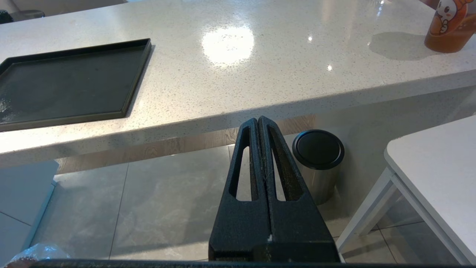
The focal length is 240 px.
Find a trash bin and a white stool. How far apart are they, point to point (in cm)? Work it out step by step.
Trash bin: at (318, 147), depth ≈ 96.7 cm
White stool: at (430, 156), depth ≈ 43.5 cm
Offset across the image ≈ 3.4 cm
Depth offset = 96.7 − 43.5 = 53.2 cm
Straight-line distance = √(offset across the image² + depth offset²) = √(3.4² + 53.2²) = 53.3 cm
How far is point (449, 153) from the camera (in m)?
0.43
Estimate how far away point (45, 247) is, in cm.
88.3
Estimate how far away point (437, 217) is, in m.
0.38
